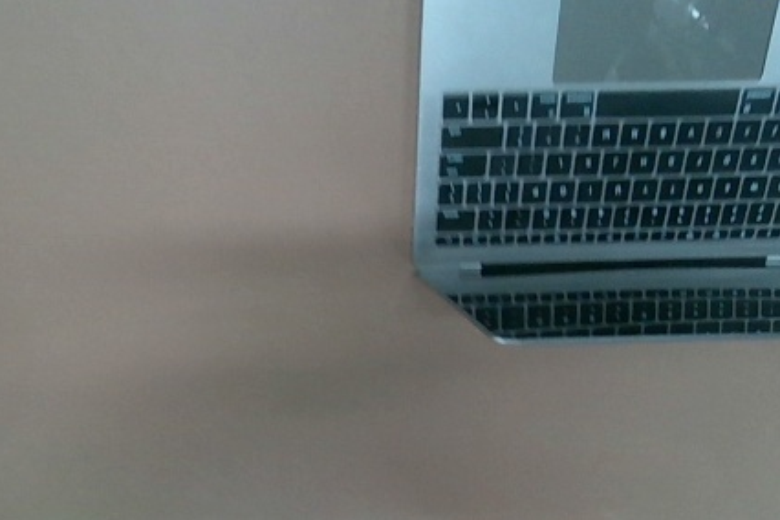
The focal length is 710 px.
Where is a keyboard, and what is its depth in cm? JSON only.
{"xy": [548, 167], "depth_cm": 46.9}
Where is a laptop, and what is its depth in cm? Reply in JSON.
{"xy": [641, 149], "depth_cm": 46.7}
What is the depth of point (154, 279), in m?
0.500
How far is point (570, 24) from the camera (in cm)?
43.5
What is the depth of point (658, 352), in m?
0.531
